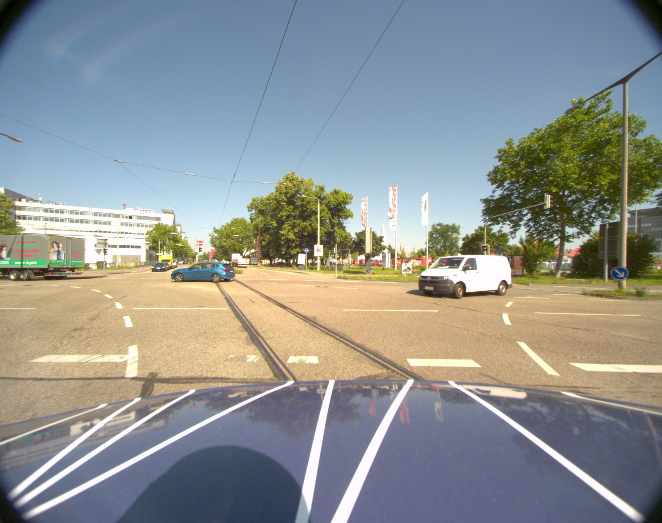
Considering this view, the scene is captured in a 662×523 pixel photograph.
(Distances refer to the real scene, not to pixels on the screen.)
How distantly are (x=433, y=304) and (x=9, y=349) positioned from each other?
463 inches

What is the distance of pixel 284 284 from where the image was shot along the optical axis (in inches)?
661

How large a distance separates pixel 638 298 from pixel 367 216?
2930 centimetres

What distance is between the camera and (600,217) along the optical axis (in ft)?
64.9

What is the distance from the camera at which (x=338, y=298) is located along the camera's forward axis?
10.5 m

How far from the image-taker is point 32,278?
738 inches

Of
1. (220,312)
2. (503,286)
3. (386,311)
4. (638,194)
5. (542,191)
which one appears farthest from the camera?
(542,191)

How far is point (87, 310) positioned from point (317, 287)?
1020cm

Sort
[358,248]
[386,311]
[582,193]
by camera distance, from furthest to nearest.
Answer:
[358,248] > [582,193] > [386,311]

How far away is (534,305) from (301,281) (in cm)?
1415

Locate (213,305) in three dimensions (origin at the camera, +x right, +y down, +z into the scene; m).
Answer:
(-4.47, 1.54, 8.71)

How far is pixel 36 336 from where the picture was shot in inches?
204

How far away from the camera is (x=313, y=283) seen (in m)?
17.8

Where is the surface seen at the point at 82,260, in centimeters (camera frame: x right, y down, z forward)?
(-2212, -33, 2056)

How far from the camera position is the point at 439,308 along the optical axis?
8901 mm

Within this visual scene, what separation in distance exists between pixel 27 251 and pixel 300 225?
40071mm

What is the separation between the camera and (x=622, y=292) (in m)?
14.9

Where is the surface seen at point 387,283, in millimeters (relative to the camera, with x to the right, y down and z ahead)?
(4573, 1623, 19198)

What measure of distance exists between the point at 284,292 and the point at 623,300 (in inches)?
605

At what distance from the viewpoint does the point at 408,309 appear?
28.6 ft

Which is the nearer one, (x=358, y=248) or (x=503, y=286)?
(x=503, y=286)

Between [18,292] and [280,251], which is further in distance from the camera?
[280,251]
